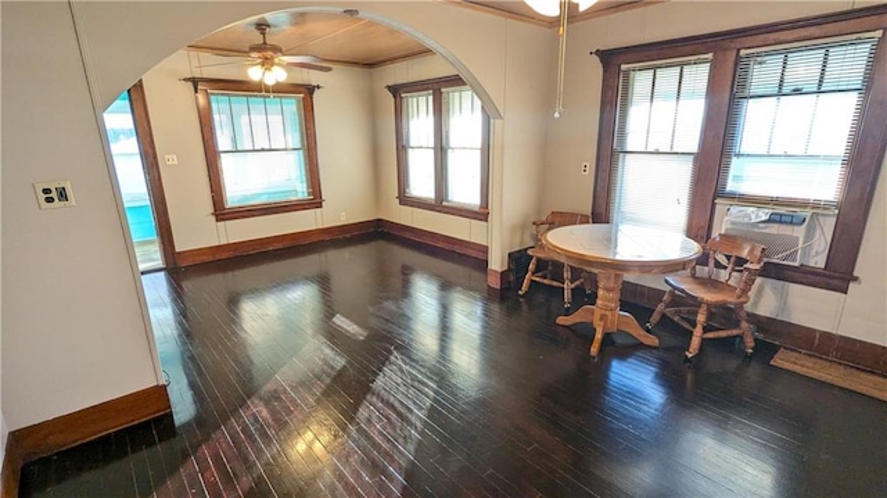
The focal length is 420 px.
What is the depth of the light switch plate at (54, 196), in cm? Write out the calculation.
Endpoints: (35, 195), (74, 195)
True size ≈ 16.9 cm
Size in the image = 74 − 35 = 39 px
Depth = focal length × true size ÷ size in the image = 420 × 16.9 ÷ 39 = 182.0 cm
